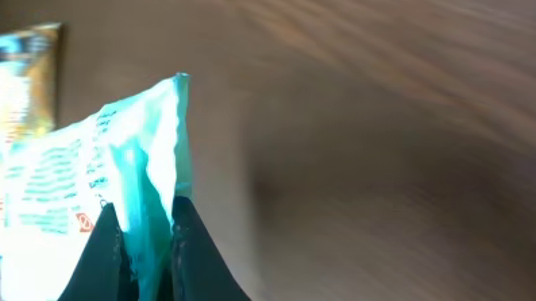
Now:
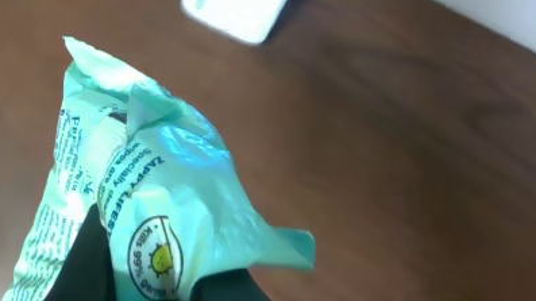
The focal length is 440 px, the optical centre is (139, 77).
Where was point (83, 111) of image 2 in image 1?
moved
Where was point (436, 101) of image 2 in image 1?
out of view
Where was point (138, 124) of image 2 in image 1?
moved
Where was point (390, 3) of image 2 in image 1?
out of view
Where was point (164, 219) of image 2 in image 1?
moved
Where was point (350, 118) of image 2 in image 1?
out of view
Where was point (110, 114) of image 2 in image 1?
moved
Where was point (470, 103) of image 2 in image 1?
out of view
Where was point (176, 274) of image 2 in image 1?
on the gripper
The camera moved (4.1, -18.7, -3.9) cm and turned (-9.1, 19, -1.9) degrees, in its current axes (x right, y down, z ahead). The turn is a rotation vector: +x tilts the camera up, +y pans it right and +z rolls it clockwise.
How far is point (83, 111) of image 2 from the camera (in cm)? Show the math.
Match in image 1: it moved, so can't triangulate
Depth by eye ≈ 11.0 cm
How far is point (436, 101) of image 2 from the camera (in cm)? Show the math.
Match in image 1: out of view, so can't triangulate
Depth by eye ≈ 40.4 cm
